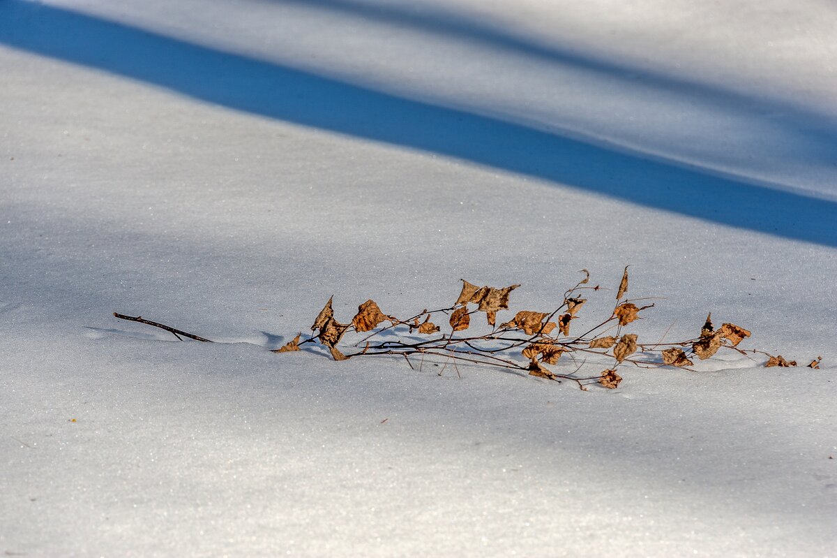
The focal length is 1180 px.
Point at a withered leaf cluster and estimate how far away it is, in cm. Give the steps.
Pixel: (529, 325)
Opposite edges: (282, 346), (817, 359)
Span in pixels = sqrt((817 - 282)**2 + (359 - 346)**2) = 535 px
Real span ~ 58.3 cm
Depth = focal length * real span / span in pixels = 1180 * 58.3 / 535 = 128.6 cm
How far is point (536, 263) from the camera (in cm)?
153.3
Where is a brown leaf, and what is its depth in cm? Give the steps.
Pixel: (486, 298)
Opposite edges: (460, 293), (508, 303)
Span in pixels = sqrt((508 - 460)**2 + (303 - 293)**2) = 49 px
Real span ~ 5.3 cm
Depth = focal length * real span / span in pixels = 1180 * 5.3 / 49 = 127.6 cm
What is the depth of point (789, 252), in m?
1.584
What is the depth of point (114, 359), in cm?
125.2
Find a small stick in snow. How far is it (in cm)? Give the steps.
Pixel: (162, 327)
Opposite edges: (113, 313), (212, 342)
Span in pixels = sqrt((212 - 113)**2 + (342 - 313)**2) = 103 px
Real span ~ 11.4 cm
Depth = focal length * real span / span in pixels = 1180 * 11.4 / 103 = 130.6 cm
